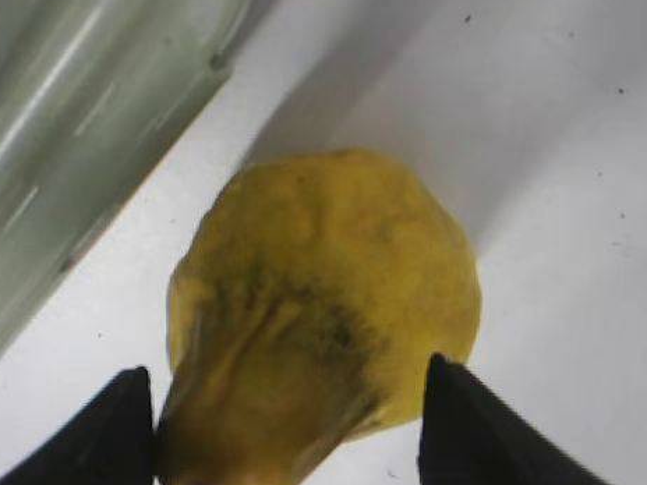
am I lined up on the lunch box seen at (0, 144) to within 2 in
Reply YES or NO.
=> NO.
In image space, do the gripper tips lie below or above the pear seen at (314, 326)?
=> Below.
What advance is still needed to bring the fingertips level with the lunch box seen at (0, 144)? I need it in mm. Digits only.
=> 17
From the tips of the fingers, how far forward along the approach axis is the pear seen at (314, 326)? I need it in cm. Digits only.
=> 0.8
